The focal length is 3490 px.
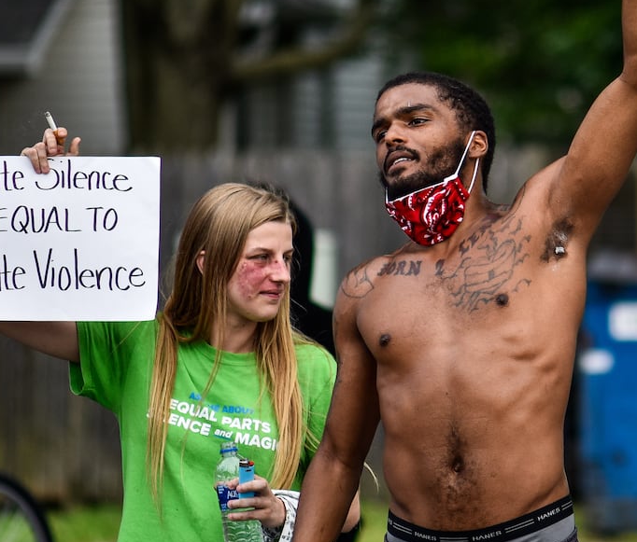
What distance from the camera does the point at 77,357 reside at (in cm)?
817

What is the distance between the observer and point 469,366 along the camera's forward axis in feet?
23.6

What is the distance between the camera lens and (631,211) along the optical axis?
28.8 meters

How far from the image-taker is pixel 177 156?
81.6 feet

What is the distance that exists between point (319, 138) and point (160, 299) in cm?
3985

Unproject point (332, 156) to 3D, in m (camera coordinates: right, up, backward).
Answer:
(0.09, 0.79, -24.05)

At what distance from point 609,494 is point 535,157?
3.12 meters

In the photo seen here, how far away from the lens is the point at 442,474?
7.24m

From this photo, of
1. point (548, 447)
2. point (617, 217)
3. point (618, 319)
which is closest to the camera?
point (548, 447)

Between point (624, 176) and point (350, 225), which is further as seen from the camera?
point (350, 225)

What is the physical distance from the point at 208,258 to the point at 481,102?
787 millimetres

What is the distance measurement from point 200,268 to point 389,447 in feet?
2.84

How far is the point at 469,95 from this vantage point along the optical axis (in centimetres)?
767

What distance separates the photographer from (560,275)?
7266mm

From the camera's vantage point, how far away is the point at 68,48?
1544 inches

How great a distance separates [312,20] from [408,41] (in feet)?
5.35

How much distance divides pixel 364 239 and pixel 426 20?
1964 centimetres

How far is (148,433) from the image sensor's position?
26.0 ft

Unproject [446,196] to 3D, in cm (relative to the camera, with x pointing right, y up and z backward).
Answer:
(27, 16, -745)

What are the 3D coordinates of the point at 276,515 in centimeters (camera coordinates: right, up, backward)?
(-9, -54, -765)

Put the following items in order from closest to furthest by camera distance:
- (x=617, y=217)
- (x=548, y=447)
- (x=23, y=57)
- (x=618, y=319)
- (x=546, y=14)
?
(x=548, y=447) < (x=618, y=319) < (x=617, y=217) < (x=23, y=57) < (x=546, y=14)

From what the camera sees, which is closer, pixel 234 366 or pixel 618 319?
pixel 234 366

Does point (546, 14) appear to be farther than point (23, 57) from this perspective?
Yes
